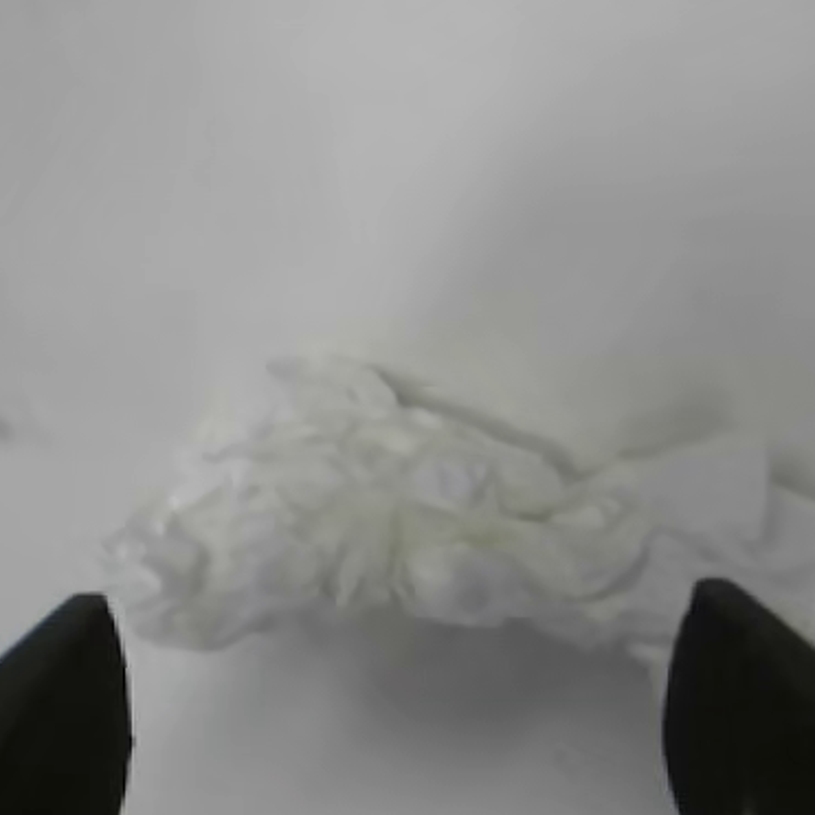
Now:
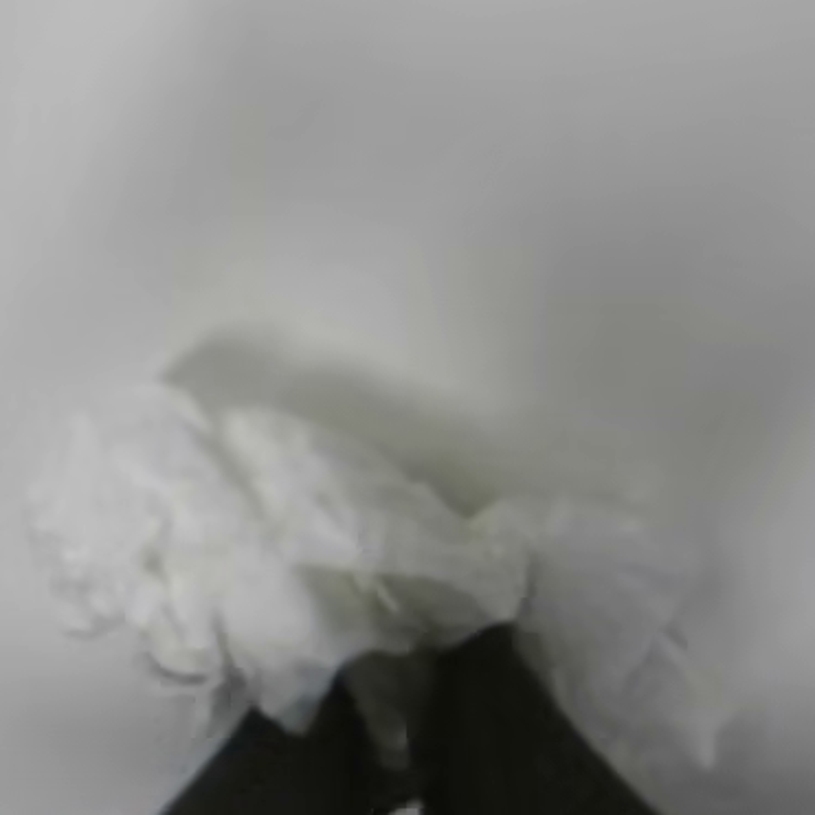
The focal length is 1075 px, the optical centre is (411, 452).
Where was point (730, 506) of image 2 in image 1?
[781, 404]
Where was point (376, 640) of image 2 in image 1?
moved
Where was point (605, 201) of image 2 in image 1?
[697, 195]
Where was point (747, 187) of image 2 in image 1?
[789, 186]
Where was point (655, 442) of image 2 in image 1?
[729, 358]
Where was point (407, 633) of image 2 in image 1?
moved
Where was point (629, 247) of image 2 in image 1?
[712, 225]
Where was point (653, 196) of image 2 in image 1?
[728, 192]
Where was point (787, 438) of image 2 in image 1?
out of view
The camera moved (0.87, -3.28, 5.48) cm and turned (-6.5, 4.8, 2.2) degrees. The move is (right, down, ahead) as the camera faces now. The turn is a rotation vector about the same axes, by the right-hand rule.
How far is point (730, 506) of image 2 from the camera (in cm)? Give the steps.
Same point in image 1: (781, 404)
Lens distortion: small
Corrected for the turn = (781, 404) rotated by (6.5, -4.8, -2.2) degrees = (682, 271)
Parallax in y = 271 - 506 = -235 px
Pixels from centre = 271 - 452 = -181 px
Depth = (focal length · move down - pixels from centre · move ahead) / parallax = (1075 · (-3.28) - (-181) · 5.48) / (-235) = (-3526 - (-991.88)) / (-235) = -2534.12 / (-235) = 10.8 cm
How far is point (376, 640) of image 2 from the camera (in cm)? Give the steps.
Same point in image 1: it moved, so can't triangulate
Depth ≈ 10.5 cm
